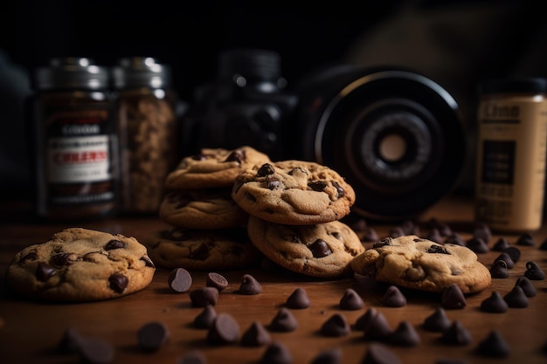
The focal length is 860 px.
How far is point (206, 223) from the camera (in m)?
0.456
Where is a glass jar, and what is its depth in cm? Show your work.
Position in the image: (74, 140)
Opposite edges: (69, 58), (78, 218)
Apparent size = sqrt((78 - 69)^2 + (218 - 58)^2) = 160 px
Real size: about 10.3 cm
Depth = focal length * real size / apparent size = 860 * 10.3 / 160 = 55.4 cm
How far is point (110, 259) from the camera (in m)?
0.423
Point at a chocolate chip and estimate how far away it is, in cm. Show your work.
Position in the image: (494, 346)
Opposite edges: (479, 343), (510, 349)
Apparent size = sqrt((510 - 479)^2 + (349 - 343)^2) = 32 px
Real size: about 1.4 cm
Depth = focal length * real size / apparent size = 860 * 1.4 / 32 = 37.6 cm
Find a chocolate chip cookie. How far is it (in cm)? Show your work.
Position in the image: (80, 266)
Opposite edges: (5, 273), (152, 263)
Apparent size = sqrt((152 - 5)^2 + (273 - 263)^2) = 147 px
Real size: about 7.2 cm
Depth = focal length * real size / apparent size = 860 * 7.2 / 147 = 42.1 cm
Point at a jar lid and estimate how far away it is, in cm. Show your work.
Position in the image: (72, 74)
Opposite edges: (34, 74), (108, 75)
Apparent size = sqrt((108 - 34)^2 + (75 - 74)^2) = 74 px
Real size: about 4.7 cm
Depth = focal length * real size / apparent size = 860 * 4.7 / 74 = 54.6 cm
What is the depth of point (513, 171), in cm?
53.5
